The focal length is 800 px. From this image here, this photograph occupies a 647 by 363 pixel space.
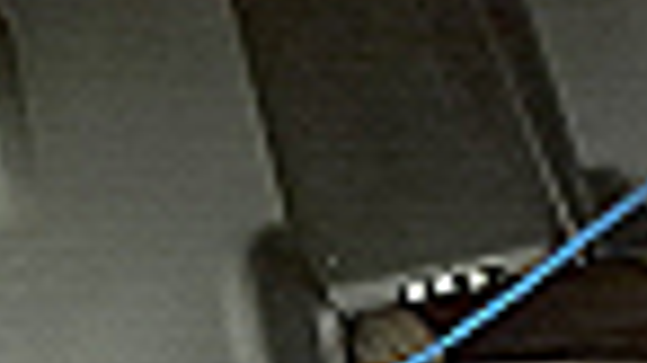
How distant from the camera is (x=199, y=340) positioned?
40.7 centimetres

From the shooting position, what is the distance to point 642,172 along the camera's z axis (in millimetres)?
510

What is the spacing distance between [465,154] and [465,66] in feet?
0.205

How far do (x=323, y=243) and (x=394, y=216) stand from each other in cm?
4.7

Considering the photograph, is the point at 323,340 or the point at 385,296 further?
the point at 385,296

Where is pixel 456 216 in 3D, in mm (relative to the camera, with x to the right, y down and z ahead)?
(81, 22, 493)

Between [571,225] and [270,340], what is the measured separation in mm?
213

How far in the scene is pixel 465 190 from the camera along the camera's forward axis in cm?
50.0

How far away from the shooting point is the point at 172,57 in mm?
457

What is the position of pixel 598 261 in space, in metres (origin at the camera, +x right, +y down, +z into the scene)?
(0.139, 0.041, 0.405)

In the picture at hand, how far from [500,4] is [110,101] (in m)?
0.263

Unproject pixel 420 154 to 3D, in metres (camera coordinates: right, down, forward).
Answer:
(0.060, -0.016, 0.501)

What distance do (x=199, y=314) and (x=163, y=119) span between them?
11.0cm

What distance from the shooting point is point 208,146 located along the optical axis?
17.43 inches

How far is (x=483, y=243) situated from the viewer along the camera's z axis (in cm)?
49.2

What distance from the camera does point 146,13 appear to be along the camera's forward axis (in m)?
0.462

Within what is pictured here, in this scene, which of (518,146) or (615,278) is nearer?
(615,278)

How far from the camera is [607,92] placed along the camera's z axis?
20.51 inches

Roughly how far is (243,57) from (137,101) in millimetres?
66

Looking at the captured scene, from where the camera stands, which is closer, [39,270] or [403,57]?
[39,270]

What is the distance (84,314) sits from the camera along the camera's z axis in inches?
15.86
